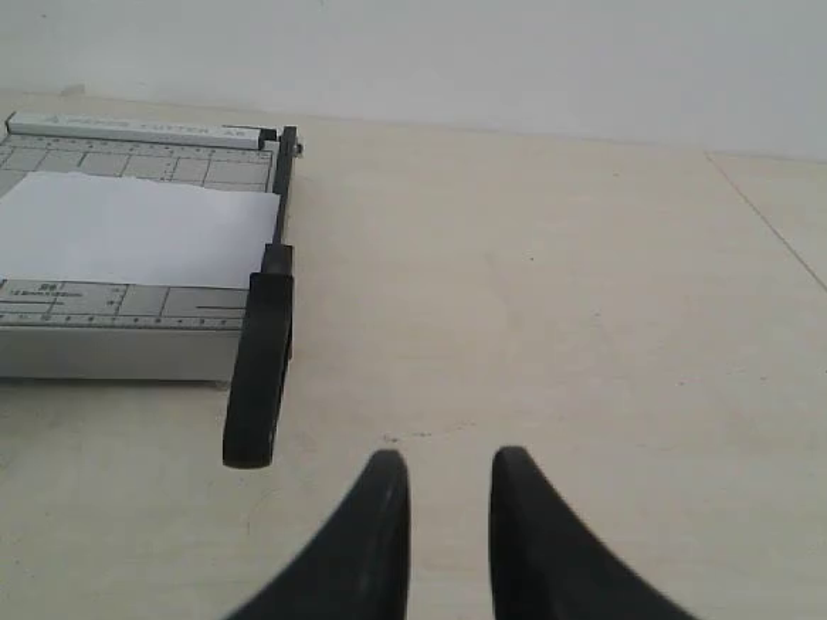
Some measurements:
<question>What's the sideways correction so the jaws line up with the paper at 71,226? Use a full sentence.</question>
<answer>The left/right displacement of the paper at 71,226 relative to the tool tip is 0.209 meters to the left.</answer>
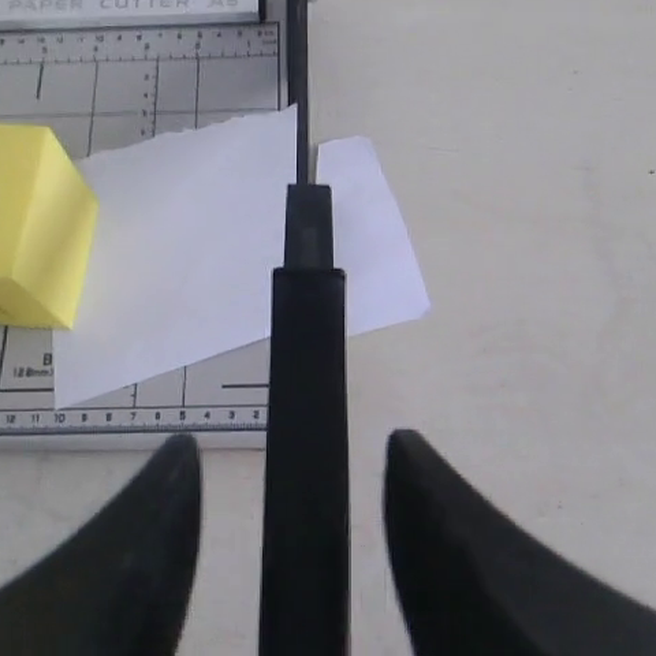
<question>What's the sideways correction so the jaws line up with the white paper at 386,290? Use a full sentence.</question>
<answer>The left/right displacement of the white paper at 386,290 relative to the tool tip is 0.049 meters to the right.</answer>
